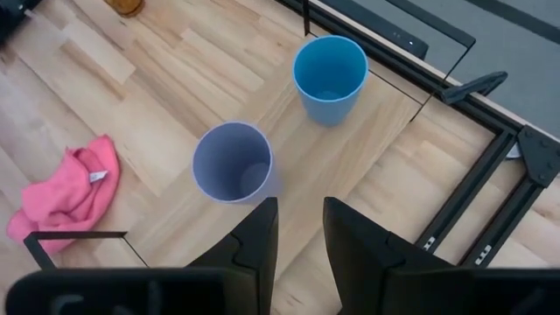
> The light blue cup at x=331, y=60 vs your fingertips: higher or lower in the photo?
higher
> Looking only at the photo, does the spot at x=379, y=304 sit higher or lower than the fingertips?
lower
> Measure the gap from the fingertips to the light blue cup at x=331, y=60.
around 0.271 meters
